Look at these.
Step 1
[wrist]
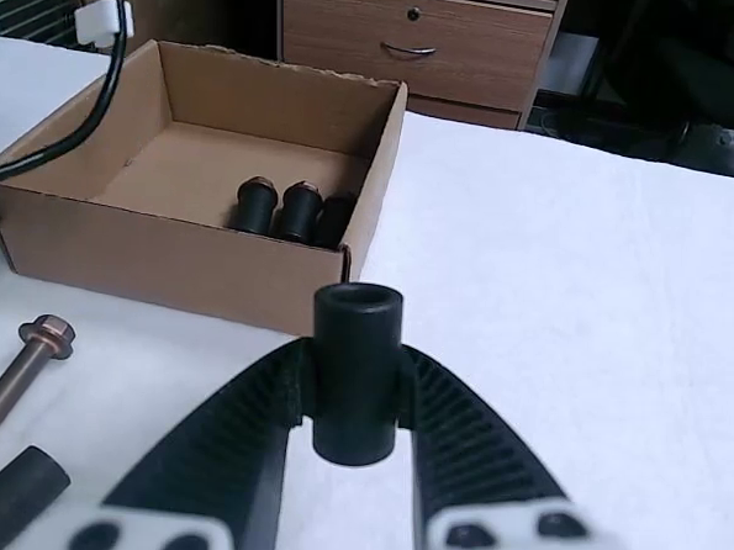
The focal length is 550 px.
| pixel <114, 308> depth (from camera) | 25.3 cm |
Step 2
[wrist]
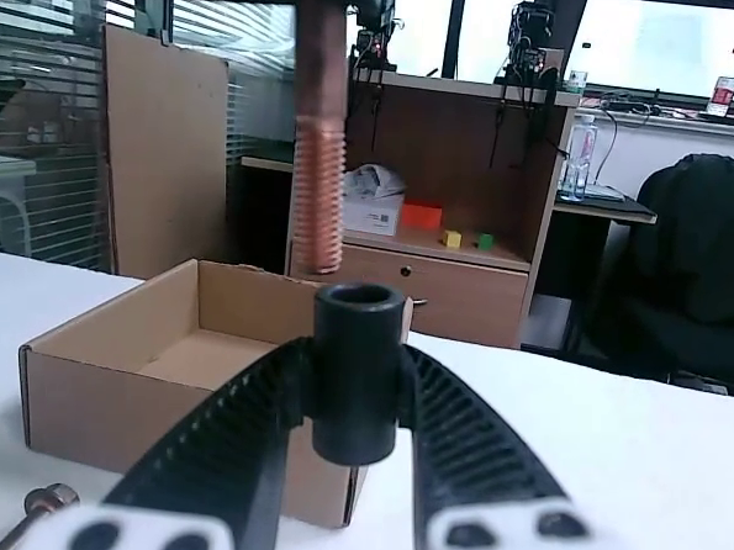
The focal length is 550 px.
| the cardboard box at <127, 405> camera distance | 23.7 cm |
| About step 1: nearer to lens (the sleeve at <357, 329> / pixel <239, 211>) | the sleeve at <357, 329> |
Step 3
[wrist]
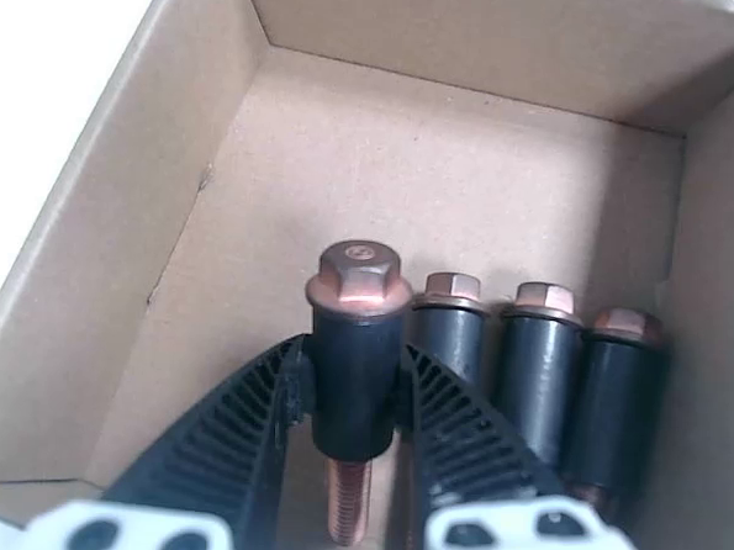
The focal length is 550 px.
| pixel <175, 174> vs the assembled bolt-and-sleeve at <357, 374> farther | pixel <175, 174> |
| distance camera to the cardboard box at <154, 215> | 17.1 cm |
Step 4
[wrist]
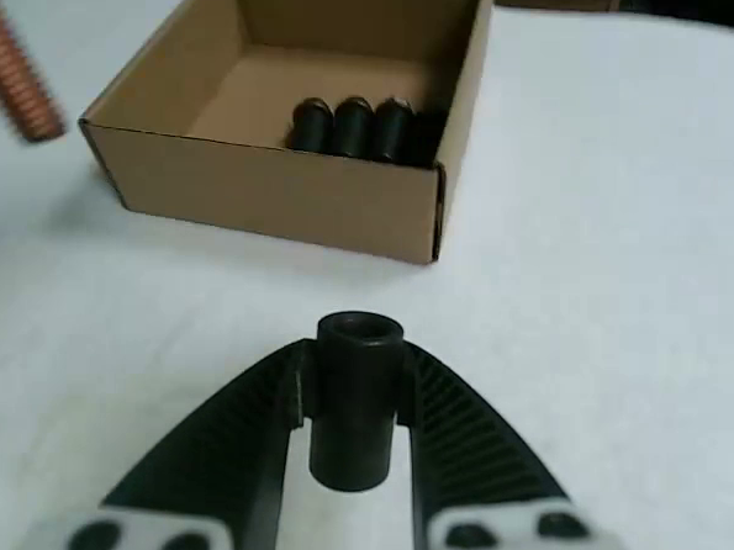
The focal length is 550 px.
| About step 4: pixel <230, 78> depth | 34.3 cm |
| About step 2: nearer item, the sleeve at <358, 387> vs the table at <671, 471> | the sleeve |
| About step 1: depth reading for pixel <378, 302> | 12.1 cm |
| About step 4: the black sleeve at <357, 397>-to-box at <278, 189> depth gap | 10.7 cm |
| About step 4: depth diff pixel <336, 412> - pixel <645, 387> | -7.7 cm |
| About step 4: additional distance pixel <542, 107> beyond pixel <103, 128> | 8.1 cm |
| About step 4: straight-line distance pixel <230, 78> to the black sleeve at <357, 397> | 27.5 cm |
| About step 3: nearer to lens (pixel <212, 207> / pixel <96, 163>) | pixel <96, 163> |
